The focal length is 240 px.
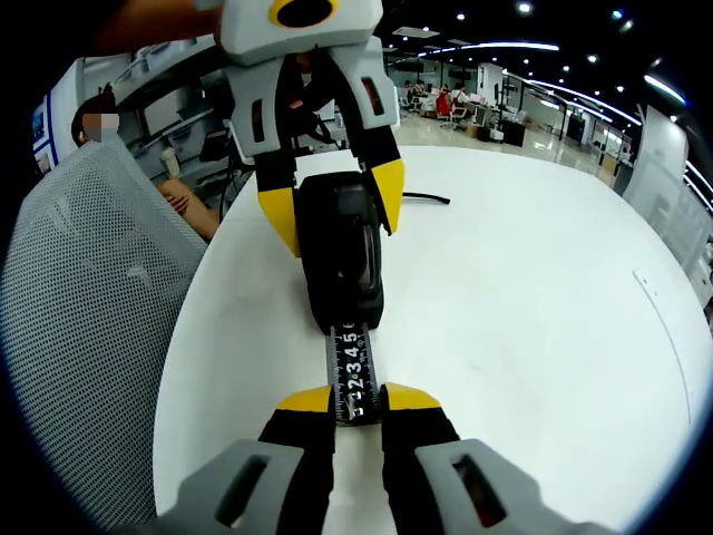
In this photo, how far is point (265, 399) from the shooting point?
4.79 inches

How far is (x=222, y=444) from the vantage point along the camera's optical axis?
3.84 inches

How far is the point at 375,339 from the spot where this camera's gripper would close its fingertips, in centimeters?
3.2

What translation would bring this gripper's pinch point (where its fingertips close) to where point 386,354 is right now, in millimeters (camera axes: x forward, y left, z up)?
(16, -12, 12)

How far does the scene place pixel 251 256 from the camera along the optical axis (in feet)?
0.710

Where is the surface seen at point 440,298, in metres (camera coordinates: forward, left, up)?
(0.170, -0.061, -0.017)

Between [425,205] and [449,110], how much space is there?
4.893 m

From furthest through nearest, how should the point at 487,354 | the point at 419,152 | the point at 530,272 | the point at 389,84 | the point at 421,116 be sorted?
the point at 421,116 → the point at 419,152 → the point at 530,272 → the point at 487,354 → the point at 389,84

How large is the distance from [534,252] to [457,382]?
0.177 metres

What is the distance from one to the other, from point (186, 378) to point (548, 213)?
18.45 inches

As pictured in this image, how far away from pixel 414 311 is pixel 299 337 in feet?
0.272

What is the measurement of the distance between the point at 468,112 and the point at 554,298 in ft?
15.901

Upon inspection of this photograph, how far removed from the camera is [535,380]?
0.378 feet

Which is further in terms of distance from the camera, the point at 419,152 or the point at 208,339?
the point at 419,152

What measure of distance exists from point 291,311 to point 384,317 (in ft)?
0.225

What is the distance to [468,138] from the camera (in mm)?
3222

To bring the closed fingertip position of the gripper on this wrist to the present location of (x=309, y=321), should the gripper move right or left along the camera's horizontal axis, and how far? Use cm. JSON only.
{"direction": "left", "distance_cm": 4.0}

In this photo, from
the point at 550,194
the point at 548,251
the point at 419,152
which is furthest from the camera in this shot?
the point at 419,152

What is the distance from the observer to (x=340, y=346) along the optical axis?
13.4 cm

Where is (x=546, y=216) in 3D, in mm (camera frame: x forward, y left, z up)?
(257, -273, 87)

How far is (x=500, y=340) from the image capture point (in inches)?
5.53

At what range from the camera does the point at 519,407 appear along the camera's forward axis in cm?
10.5

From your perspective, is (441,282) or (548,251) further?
(548,251)

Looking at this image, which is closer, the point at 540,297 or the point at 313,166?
the point at 540,297

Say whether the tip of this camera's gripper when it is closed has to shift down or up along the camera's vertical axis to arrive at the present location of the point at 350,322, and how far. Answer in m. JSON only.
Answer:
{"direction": "up", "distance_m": 0.033}

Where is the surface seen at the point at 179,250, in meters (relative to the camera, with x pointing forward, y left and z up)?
(0.206, 0.201, 0.029)

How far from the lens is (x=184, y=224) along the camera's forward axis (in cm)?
22.0
